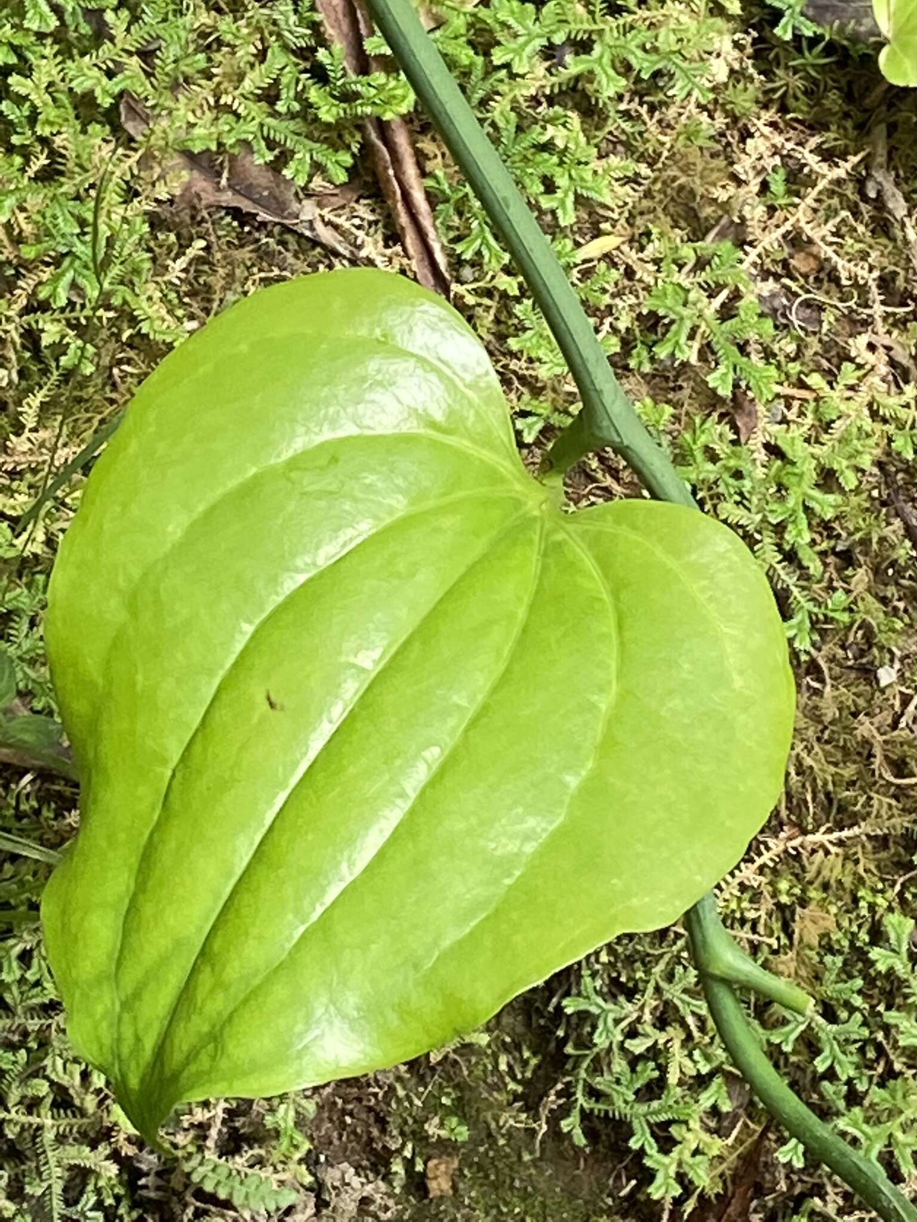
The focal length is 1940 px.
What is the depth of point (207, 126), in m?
0.406
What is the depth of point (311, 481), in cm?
28.5
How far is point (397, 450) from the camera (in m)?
0.292
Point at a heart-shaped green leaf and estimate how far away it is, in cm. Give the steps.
Position in the image: (374, 704)
Opposite edges: (240, 1089), (491, 368)
Size in pixels = √((491 - 240)² + (1089 - 368)²) = 763 px
Physical size ≈ 11.0 cm
Depth = focal length · physical size / size in pixels = 1940 · 11.0 / 763 = 28.0 cm
